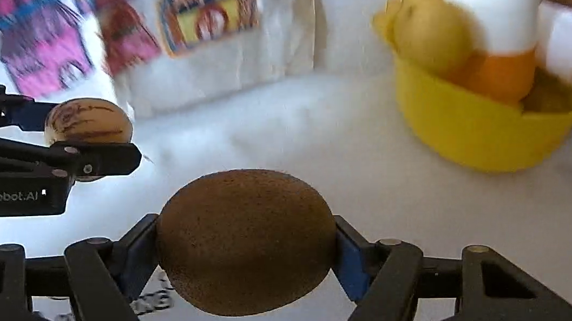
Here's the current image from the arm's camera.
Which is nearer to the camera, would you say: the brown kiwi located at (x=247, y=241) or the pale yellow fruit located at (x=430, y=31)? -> It's the brown kiwi.
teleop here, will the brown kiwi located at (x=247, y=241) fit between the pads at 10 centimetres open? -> yes
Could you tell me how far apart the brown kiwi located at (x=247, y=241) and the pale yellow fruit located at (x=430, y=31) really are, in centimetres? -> ~19.6 centimetres
